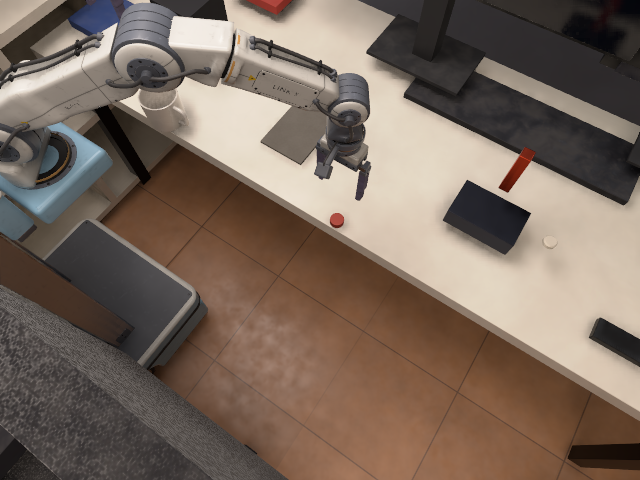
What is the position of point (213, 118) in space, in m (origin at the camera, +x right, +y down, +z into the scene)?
(-0.288, -0.329, 1.225)

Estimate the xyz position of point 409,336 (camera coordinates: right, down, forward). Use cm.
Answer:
(34.0, 36.6, 171.6)

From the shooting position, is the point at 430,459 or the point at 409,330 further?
the point at 409,330

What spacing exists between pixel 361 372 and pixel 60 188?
119.5cm

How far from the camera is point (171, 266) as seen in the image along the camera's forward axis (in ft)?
6.025

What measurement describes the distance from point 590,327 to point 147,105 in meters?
1.193

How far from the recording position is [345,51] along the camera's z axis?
133.2 centimetres

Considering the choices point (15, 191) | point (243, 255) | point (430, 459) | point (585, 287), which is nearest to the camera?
point (15, 191)

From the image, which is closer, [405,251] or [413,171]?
[405,251]

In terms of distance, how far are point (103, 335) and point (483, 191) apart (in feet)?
3.769

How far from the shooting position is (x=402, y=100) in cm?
125.3

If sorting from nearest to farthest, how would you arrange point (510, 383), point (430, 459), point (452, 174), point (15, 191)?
1. point (15, 191)
2. point (452, 174)
3. point (430, 459)
4. point (510, 383)

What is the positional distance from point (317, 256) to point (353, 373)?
0.485 m

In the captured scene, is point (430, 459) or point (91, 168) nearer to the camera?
point (91, 168)

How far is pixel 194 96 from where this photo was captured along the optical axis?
125.8 centimetres

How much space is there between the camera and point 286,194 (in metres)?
1.123

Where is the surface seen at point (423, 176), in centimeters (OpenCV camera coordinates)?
(26.2, -16.1, 114.7)

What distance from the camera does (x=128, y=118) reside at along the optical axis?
2.078m

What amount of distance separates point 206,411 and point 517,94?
1.425 metres

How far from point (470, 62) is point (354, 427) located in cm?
122.6

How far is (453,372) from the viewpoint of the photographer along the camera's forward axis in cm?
166.0

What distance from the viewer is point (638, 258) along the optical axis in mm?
1051

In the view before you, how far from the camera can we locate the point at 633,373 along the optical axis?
37.03 inches
